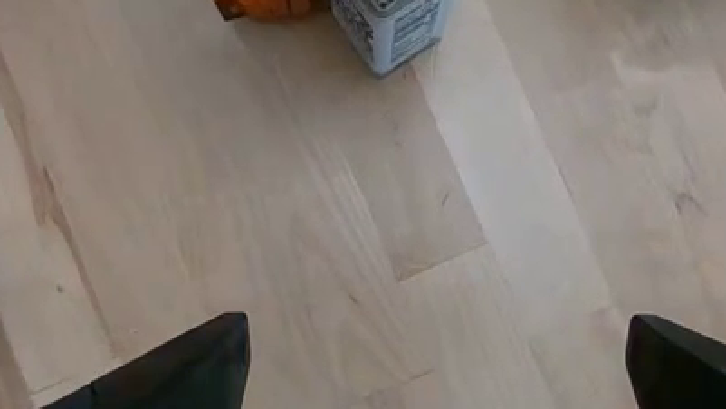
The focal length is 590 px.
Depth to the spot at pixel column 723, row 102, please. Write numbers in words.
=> Twenty-nine centimetres
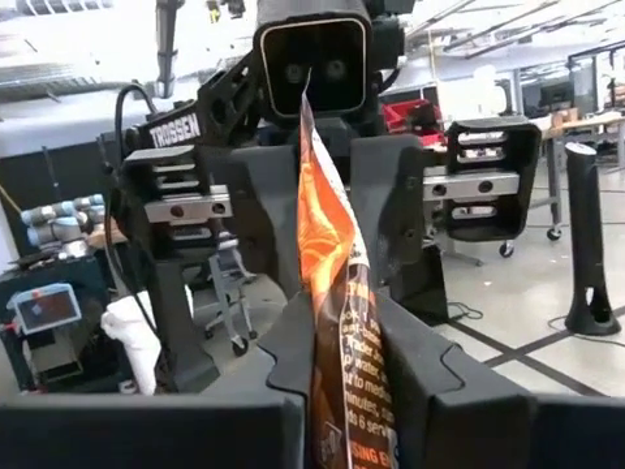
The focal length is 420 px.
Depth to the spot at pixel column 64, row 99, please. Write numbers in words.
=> Four hundred sixty-three centimetres
